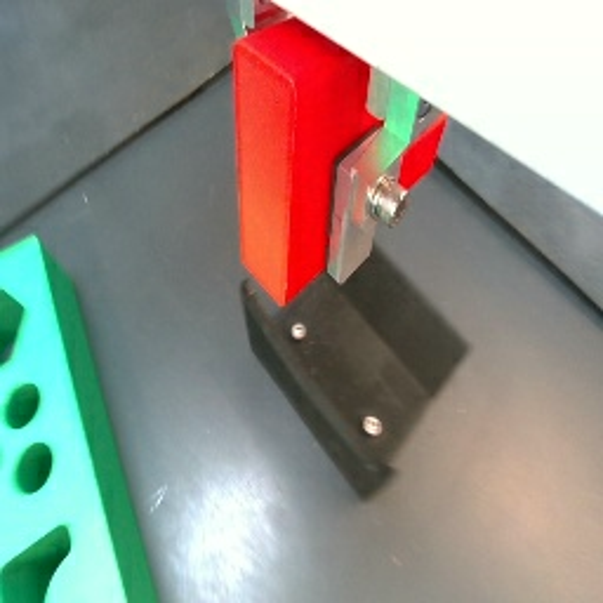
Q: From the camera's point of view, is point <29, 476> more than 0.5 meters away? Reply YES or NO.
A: NO
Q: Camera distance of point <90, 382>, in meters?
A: 0.259
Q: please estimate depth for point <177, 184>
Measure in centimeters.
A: 34.7
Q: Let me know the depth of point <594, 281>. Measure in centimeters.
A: 29.9
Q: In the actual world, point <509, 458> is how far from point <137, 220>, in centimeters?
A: 33.6
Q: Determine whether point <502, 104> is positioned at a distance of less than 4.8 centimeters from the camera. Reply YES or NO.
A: NO
